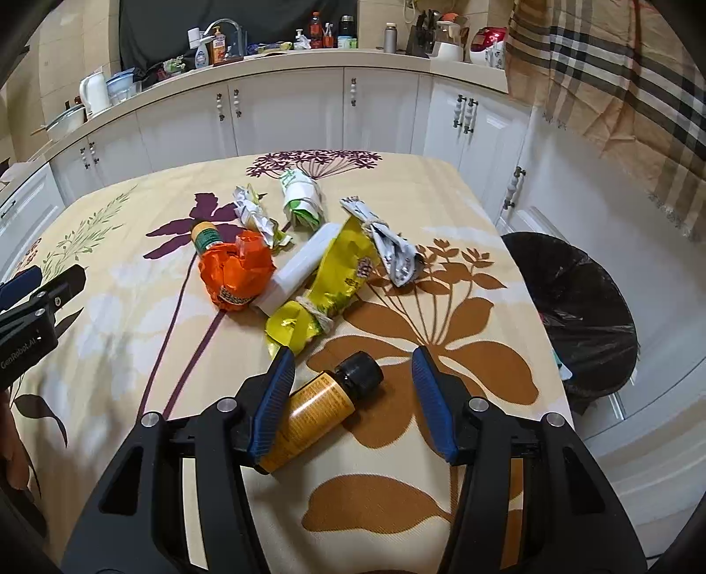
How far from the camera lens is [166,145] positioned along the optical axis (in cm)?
82.9

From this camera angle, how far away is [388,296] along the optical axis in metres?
0.170

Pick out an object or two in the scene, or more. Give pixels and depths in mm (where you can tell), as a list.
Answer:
- plaid cloth (618, 88)
- green-labelled bottle (205, 236): 177 mm
- orange crumpled bag (234, 274): 134 mm
- black bag (574, 300): 357 mm
- black cap (360, 375): 114 mm
- white roll (300, 265): 170 mm

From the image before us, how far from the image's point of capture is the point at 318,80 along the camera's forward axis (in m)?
0.790

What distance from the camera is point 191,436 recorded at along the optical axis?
0.210ft

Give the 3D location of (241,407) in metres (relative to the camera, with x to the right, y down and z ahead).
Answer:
(-0.035, 0.039, 0.074)

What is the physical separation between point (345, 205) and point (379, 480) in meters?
0.209

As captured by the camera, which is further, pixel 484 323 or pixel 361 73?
pixel 361 73

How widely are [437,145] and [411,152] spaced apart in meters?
0.162

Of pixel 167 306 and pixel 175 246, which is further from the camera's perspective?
pixel 175 246

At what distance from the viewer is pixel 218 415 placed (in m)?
0.068

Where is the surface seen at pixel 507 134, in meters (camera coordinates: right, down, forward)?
(0.389, -0.381, 0.535)

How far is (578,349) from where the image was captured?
29.7 cm

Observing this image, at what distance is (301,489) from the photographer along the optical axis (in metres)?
0.094

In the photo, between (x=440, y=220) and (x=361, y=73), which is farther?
(x=361, y=73)

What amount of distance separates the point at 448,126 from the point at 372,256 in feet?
2.968

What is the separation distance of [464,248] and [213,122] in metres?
1.081

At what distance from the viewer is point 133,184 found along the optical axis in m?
0.326
